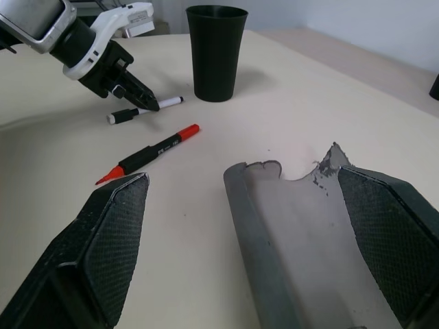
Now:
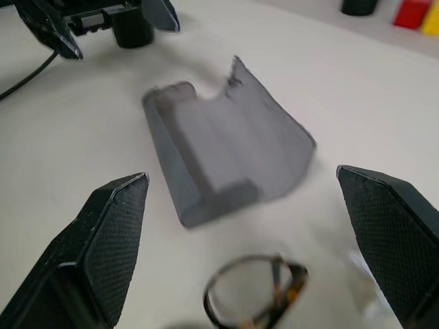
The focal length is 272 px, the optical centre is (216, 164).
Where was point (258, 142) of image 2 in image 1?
[354, 251]
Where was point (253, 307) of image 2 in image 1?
out of view
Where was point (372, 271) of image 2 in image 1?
on the gripper
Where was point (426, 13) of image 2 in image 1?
out of view
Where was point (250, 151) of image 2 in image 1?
[346, 261]
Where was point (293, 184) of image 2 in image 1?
hidden
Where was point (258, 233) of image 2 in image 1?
out of view
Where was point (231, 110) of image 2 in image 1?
[319, 199]
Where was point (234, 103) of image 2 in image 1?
[322, 191]
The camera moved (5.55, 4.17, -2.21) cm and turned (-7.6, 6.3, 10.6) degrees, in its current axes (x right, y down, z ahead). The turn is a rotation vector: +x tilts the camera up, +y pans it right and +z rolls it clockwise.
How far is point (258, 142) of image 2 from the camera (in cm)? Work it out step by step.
In image 1: (354, 251)
Lens distortion: small
Without the rotation = (354, 251) rotated by (7.6, -6.3, -10.6) degrees = (325, 188)
Disparity in x = 325 − 258 = 67 px
Pixels from centre = 325 − 216 = 109 px
Depth = (focal length × move right − pixels from centre × move ahead) / disparity = (272 × 5.55 − 109 × (-2.21)) / 67 = (1509.6 − (-240.89)) / 67 = 1750.49 / 67 = 26.1 cm
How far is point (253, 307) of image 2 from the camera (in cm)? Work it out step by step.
In image 1: out of view, so can't triangulate
Depth by eye ≈ 15.8 cm
